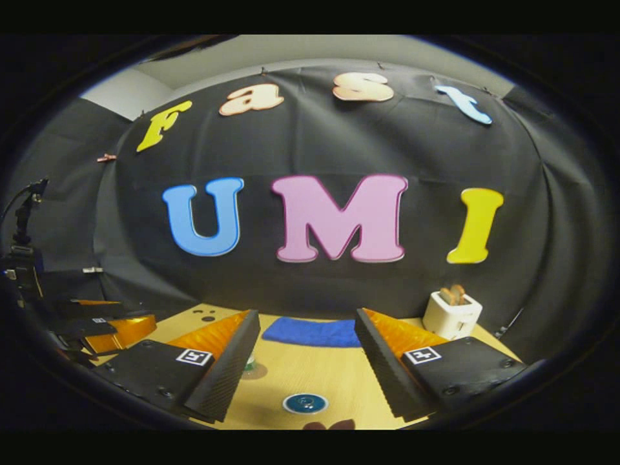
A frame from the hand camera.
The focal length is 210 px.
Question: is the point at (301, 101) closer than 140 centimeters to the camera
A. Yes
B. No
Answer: A

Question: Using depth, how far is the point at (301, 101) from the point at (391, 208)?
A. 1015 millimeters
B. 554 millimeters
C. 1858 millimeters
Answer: B

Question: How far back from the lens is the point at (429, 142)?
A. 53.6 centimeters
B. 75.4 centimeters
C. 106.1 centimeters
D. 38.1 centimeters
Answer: A

